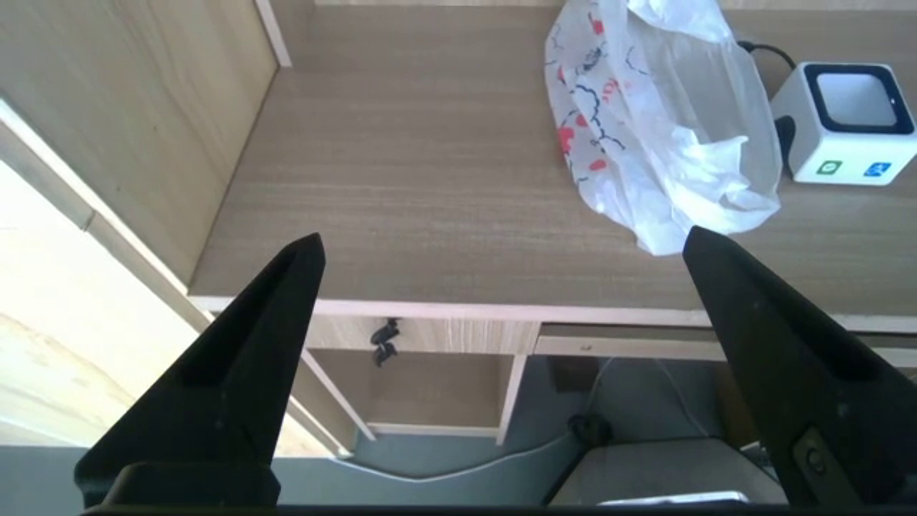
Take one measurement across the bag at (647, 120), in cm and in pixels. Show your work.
Real size ≈ 21.3 cm
Edge pixels: (560, 142), (763, 91)
Size in the image = √((763 − 560)² + (142 − 91)²) = 209 px
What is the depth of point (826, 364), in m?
0.081
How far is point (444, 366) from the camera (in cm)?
97.6
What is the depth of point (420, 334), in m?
0.471
